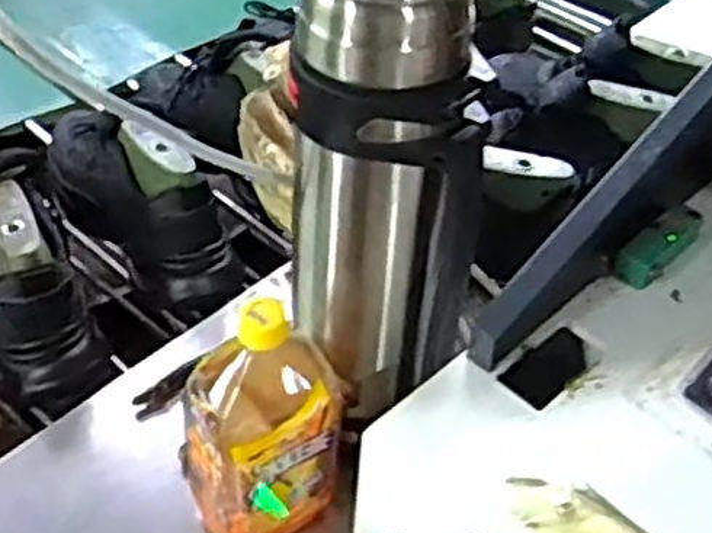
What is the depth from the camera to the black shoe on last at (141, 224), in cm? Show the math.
Edge pixels: (62, 117), (233, 298)
Physical size across the line of sight ≈ 24.9 cm
Size in the image = sqrt((233 - 62)^2 + (298 - 117)^2) = 249 px
Focal length ≈ 970 px
Depth = focal length * physical size / size in the image = 970 * 24.9 / 249 = 97.0 cm
